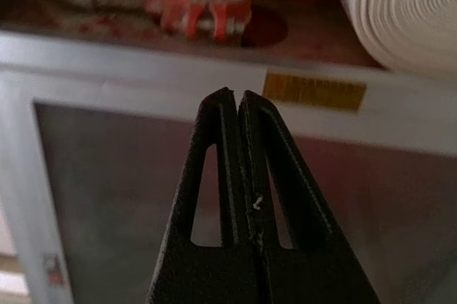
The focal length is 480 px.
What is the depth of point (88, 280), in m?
0.72
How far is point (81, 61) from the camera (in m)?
0.46
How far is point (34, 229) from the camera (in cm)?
64.6
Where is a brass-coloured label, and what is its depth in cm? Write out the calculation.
Position in the image: (314, 90)
Endpoints: (263, 85), (365, 98)
Size in pixels = sqrt((365 - 263)^2 + (98 - 85)^2) = 103 px
Actual size: about 9.5 cm
Depth = focal length * actual size / size in pixels = 480 * 9.5 / 103 = 44.3 cm
